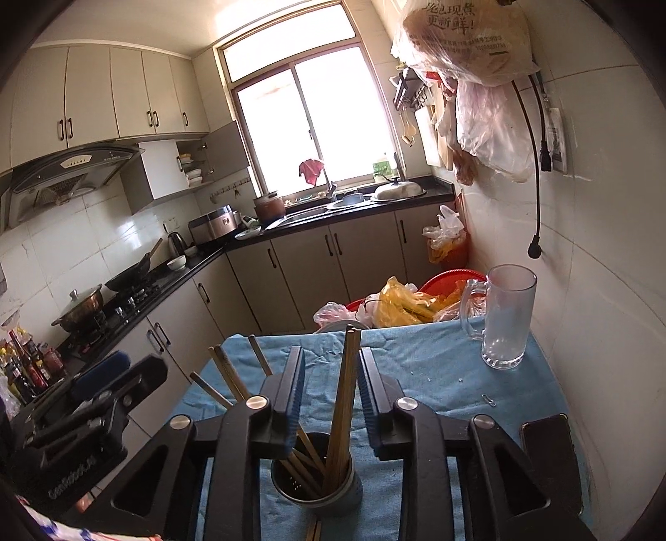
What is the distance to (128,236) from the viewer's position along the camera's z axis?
4.446 ft

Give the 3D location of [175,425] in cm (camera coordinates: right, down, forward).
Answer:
(-4.9, 4.4, 6.2)

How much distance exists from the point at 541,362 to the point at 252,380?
550mm

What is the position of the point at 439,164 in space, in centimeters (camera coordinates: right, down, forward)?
(62.1, -68.9, 121.5)

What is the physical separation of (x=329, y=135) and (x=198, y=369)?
1844 millimetres

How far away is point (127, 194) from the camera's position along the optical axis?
130.2 cm

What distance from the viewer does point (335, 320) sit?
3.016 ft

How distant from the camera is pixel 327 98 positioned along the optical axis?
156.8 centimetres

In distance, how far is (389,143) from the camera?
1636 mm

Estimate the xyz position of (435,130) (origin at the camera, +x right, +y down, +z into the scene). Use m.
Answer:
(0.560, -0.826, 1.077)

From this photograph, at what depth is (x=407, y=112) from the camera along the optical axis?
1319 millimetres

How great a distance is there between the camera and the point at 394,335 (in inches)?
19.49

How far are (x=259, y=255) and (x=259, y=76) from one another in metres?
1.558

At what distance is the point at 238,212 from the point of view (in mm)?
1979

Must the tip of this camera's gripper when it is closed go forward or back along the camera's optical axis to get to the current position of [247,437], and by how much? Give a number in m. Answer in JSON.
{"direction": "back", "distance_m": 0.068}

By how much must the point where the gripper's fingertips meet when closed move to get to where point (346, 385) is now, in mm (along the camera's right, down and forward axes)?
(14, 44, 72)

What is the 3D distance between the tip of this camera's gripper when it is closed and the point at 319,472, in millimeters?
192

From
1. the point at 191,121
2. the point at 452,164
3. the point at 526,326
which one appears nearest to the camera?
the point at 526,326

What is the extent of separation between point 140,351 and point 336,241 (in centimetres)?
117.8

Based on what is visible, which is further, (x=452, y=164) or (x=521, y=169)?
(x=452, y=164)

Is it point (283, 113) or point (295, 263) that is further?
point (283, 113)

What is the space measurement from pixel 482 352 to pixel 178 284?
53.27 inches

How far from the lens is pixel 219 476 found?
0.046 metres

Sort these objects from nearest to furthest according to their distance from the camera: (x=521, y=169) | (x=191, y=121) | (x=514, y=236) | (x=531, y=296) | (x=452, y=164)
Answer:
1. (x=531, y=296)
2. (x=521, y=169)
3. (x=514, y=236)
4. (x=452, y=164)
5. (x=191, y=121)

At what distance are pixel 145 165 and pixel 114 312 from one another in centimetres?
93.0

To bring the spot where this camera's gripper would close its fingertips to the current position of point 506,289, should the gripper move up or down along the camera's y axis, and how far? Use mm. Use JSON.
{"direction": "up", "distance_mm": 34}
